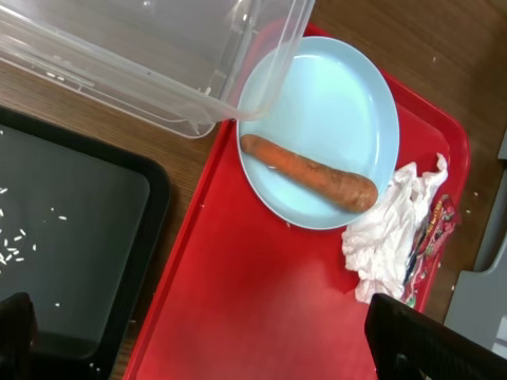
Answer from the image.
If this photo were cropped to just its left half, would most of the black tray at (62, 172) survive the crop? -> yes
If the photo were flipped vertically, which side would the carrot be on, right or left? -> right
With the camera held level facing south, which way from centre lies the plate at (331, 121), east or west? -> west
